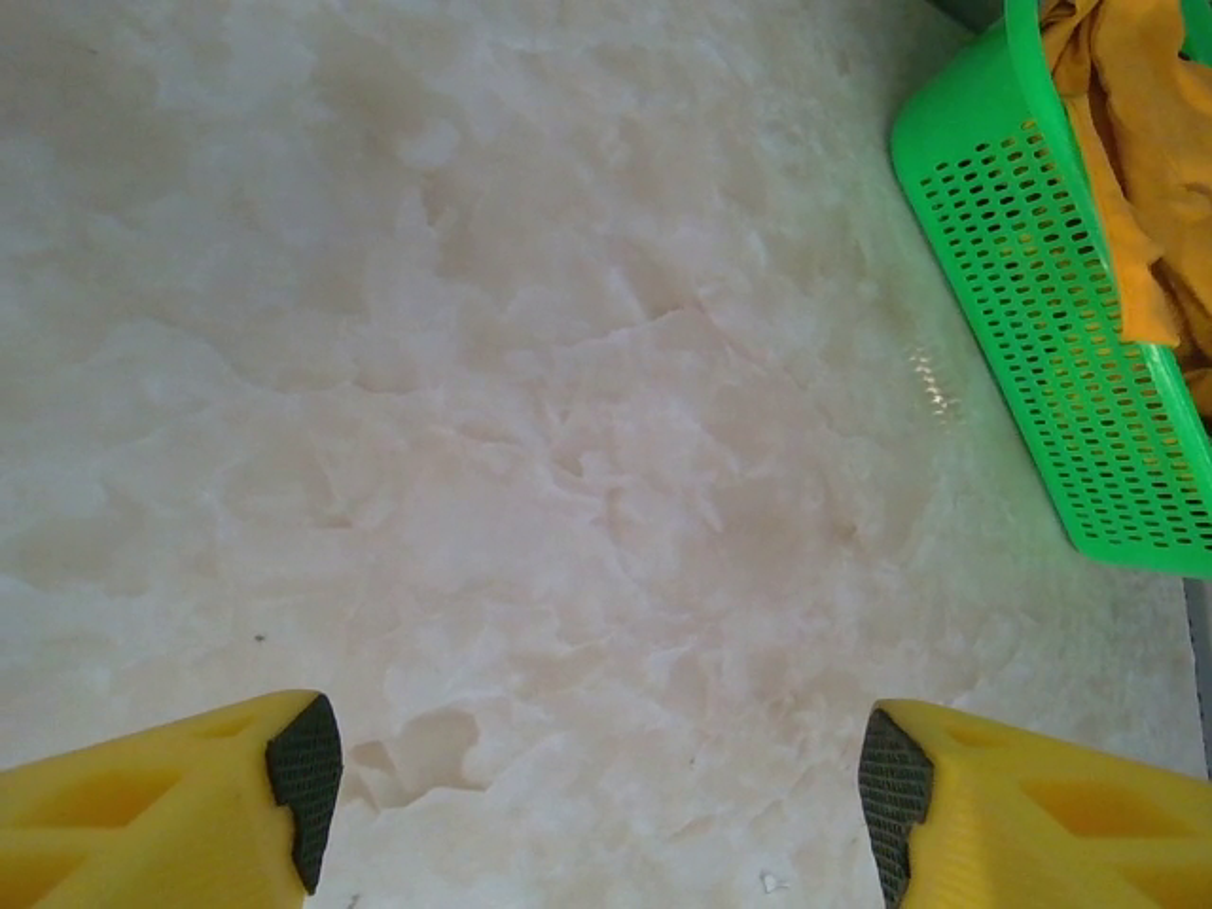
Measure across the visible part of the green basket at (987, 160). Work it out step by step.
Real size ≈ 30.2 cm
Edges: (956, 61), (1157, 568)
Apparent size = √((1157 − 956)² + (568 − 61)²) = 545 px
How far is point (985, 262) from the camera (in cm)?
39.2
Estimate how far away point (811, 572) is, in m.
0.333
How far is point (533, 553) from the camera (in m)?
0.259
